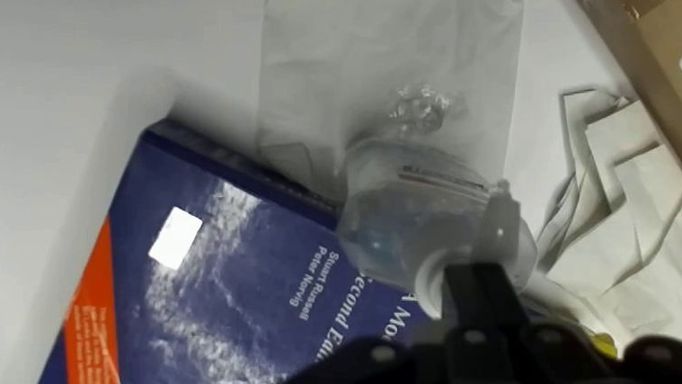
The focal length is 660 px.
Input: At what distance from the camera does the point at (75,12) appear?
A. 31.1 cm
B. 17.9 cm
Output: A.
Input: How far apart are the point at (19,327) and the point at (249,227) in real space, point to point?
A. 14.9 cm
B. 8.3 cm
C. 26.7 cm
Output: A.
Input: How far is the point at (185,70) from the point at (314,308)?
A. 20.8 cm
B. 12.8 cm
Output: B.
Input: What's the distance from my viewpoint to the point at (185,70)?
A. 58.0 cm
B. 17.4 cm
C. 31.8 cm
Output: C.
Input: Tell me if the point at (280,167) is nearer to the camera than 20 cm.
A. Yes
B. No
Output: B.
Input: How far back from the point at (249,227) is the point at (19,327) along the optical axis?
A. 5.4 cm
B. 8.4 cm
Output: A.
Input: What depth would a depth sensor at the camera report for the point at (314,308)?
A. 64.9 cm
B. 141.1 cm
C. 29.8 cm
D. 306.9 cm
Output: C.
